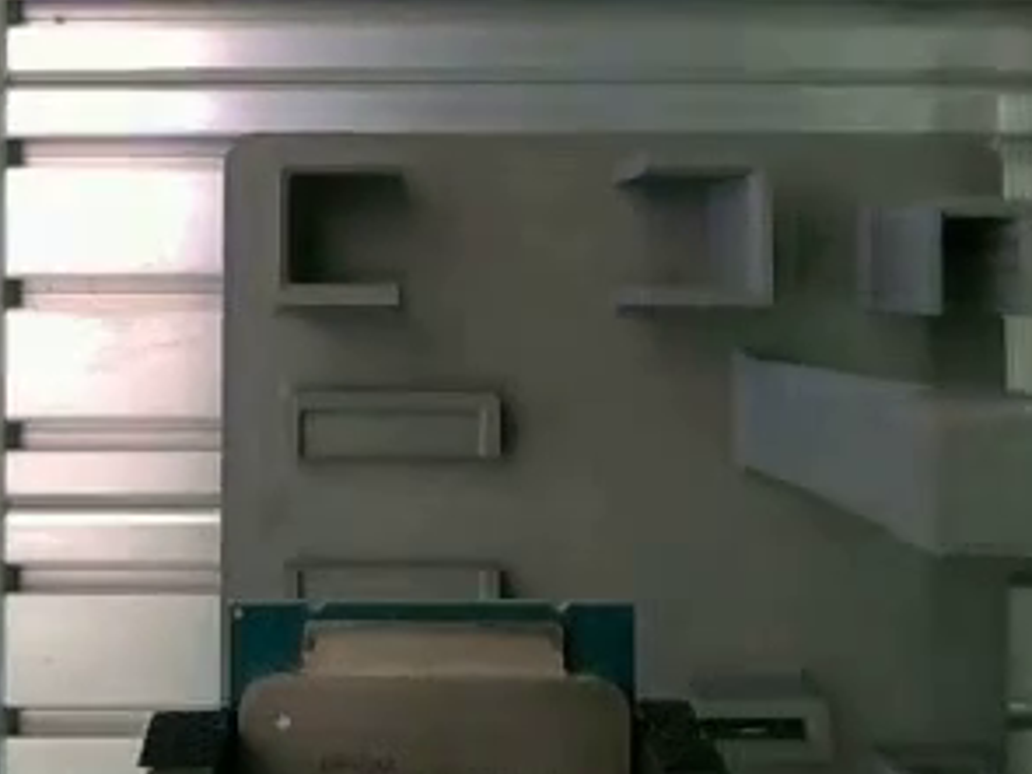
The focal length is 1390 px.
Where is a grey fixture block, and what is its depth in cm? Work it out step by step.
Location: (949, 467)
Opposite edges: (890, 529), (911, 384)
Size in the image = √((911 − 890)² + (529 − 384)²) = 147 px
Real size ≈ 2.8 cm
Distance = focal length × real size ÷ size in the image = 1390 × 2.8 ÷ 147 = 26.5 cm
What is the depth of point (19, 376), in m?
0.39
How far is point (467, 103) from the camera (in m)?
0.40
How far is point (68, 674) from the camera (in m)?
0.39
